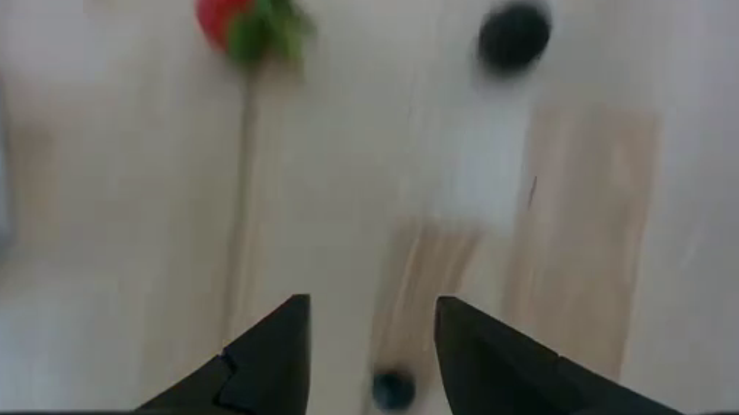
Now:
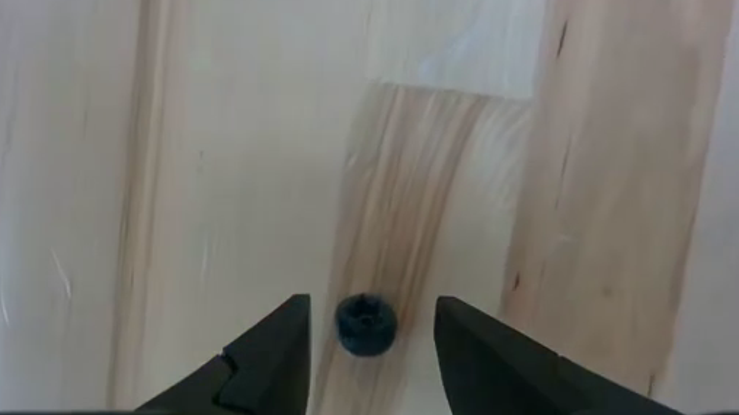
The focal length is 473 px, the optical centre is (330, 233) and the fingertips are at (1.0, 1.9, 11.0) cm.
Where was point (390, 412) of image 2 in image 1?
out of view
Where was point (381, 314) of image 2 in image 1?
[404, 384]
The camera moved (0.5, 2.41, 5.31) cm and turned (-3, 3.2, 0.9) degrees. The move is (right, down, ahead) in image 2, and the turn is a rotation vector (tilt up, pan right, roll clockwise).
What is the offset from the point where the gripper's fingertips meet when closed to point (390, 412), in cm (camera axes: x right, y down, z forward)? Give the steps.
In image 1: out of view, so can't triangulate
Depth ≈ 12.3 cm
Right of the camera = (x - centre x) · depth / focal length = (390 - 330) · 12.3 / 473 = 1.6 cm
Down from the camera = (y - centre y) · depth / focal length = (412 - 233) · 12.3 / 473 = 4.7 cm
From the fingertips = (right, down, depth) - fingertips = (1.6, 4.7, 12.3) - (1.0, 1.9, 11.0) = (0.6, 2.8, 1.3) cm
Between the fingers? no
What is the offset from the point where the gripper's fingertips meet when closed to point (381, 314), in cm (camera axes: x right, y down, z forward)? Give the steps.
In image 1: (404, 384)
Lens distortion: small
Without the rotation = (404, 384) rotated by (3, -3.2, -0.9) degrees = (378, 355)
Disparity in y = 355 - 314 = 41 px
Pixels from centre = 355 - 233 = 122 px
Depth = (focal length · move down - pixels from centre · move ahead) / disparity = (473 · 2.41 - 122 · 5.31) / 41 = (1139.93 - 647.82) / 41 = 492.11 / 41 = 12.0 cm
Right of the camera = (x - centre x) · depth / focal length = (381 - 330) · 12.0 / 473 = 1.3 cm
Down from the camera = (y - centre y) · depth / focal length = (314 - 233) · 12.0 / 473 = 2.1 cm
From the fingertips = (right, down, depth) - fingertips = (1.3, 2.1, 12.0) - (1.0, 1.9, 11.0) = (0.3, 0.2, 1.0) cm
Between the fingers? maybe
